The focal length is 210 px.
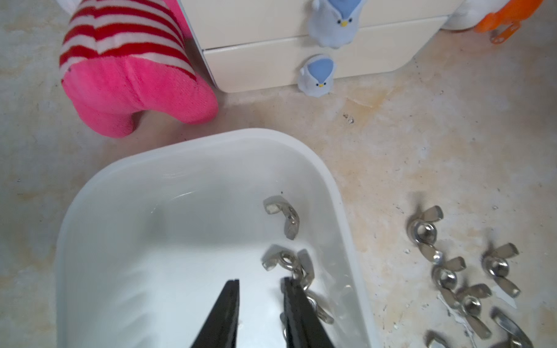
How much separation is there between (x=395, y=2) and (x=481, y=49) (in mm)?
141

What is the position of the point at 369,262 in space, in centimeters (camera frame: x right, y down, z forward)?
(7.3, 6.7, 17.2)

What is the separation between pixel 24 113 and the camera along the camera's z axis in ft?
0.624

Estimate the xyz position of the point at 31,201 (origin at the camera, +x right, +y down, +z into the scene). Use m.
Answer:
(-0.228, 0.024, 0.176)

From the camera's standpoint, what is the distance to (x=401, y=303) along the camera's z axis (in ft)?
0.552

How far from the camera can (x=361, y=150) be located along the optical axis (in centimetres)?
18.7

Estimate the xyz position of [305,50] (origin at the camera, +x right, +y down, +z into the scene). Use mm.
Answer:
(20, -86, 154)

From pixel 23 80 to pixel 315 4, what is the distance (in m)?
0.296

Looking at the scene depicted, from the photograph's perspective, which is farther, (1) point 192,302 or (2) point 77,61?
(1) point 192,302

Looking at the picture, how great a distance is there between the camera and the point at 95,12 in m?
0.119

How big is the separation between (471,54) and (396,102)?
0.085 meters

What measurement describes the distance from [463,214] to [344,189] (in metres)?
0.099

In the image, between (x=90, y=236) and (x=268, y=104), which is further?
(x=268, y=104)

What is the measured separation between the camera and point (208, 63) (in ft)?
0.490

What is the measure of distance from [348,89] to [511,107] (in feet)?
0.465

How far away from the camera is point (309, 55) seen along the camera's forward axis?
0.527ft

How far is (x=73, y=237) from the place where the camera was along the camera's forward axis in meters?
0.110

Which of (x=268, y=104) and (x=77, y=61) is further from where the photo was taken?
(x=268, y=104)

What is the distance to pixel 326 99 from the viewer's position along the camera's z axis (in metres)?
0.194

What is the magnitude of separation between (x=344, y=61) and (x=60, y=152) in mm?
272

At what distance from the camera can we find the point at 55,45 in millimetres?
203
